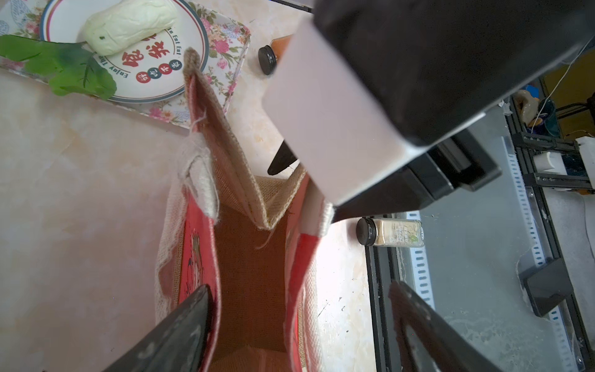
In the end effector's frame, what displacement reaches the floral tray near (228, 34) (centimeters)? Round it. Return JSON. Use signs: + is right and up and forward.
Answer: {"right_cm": -13, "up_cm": 14, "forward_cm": 38}
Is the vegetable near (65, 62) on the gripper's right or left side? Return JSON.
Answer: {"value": "left"}
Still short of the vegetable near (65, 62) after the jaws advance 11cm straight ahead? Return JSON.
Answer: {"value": true}
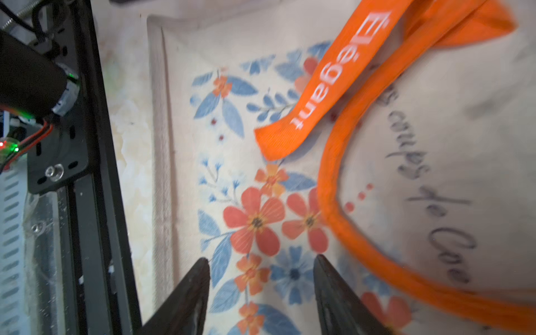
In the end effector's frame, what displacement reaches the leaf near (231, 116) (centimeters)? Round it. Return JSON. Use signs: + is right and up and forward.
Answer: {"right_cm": -3, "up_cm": 4, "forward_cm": 11}
